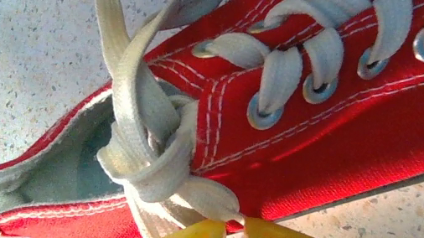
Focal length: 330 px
Using the camera on my hand, how far up or down is the shoe near (363, 116) from where I point? Give it in cm. Round it. Write numbers in words. up three centimetres
How far is the shoe near (363, 116) beyond where the jaws currently end, along the gripper axis? Give it in cm. Round it. Write numbers in words. one centimetre
The gripper needs to line up with the shoe near (363, 116); what side-to-side move does that take? Give it in cm. Round it. Write numbers in words. right three centimetres
